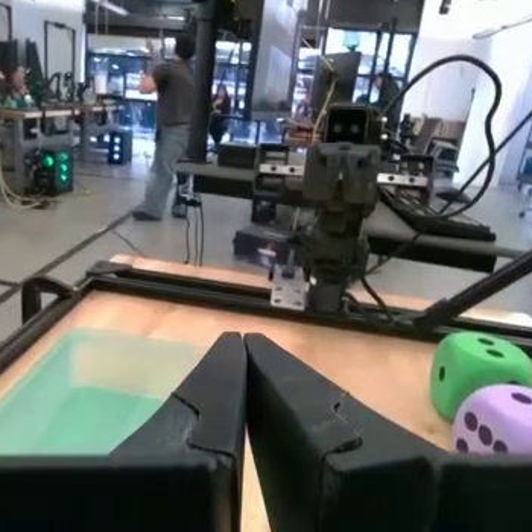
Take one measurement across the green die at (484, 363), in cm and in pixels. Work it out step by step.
Real span ≈ 9.7 cm
Opposite edges: (430, 386), (518, 350)
Span in pixels = sqrt((518 - 430)^2 + (386 - 350)^2) = 95 px
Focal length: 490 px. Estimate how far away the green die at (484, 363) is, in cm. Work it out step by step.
Distance = focal length * real span / span in pixels = 490 * 9.7 / 95 = 50.0 cm
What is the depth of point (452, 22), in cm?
437.5
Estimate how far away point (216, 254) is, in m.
3.368
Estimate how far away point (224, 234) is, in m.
3.778
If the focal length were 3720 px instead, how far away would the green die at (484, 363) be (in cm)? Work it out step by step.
Distance = focal length * real span / span in pixels = 3720 * 9.7 / 95 = 379.8 cm
